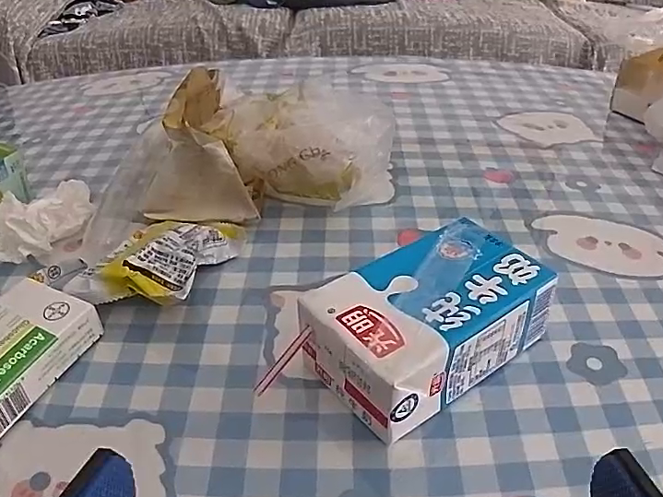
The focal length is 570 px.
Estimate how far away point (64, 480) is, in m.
0.21
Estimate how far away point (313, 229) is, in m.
0.36
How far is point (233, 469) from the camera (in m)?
0.23
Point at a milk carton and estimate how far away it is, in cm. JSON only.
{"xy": [402, 334], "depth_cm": 23.2}
